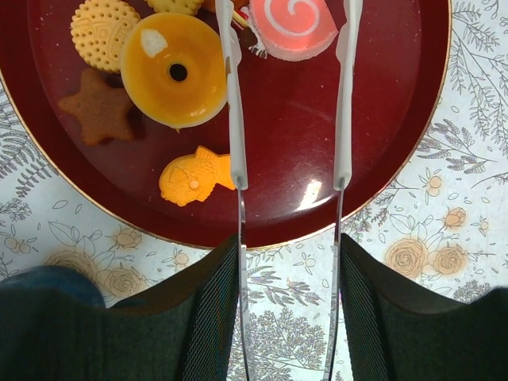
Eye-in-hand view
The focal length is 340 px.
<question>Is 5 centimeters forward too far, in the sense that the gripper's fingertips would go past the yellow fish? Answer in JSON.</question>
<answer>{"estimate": false}</answer>
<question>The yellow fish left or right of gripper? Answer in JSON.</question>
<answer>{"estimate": "left"}</answer>
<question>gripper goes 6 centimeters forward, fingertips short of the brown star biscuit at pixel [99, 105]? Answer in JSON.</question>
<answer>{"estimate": true}</answer>
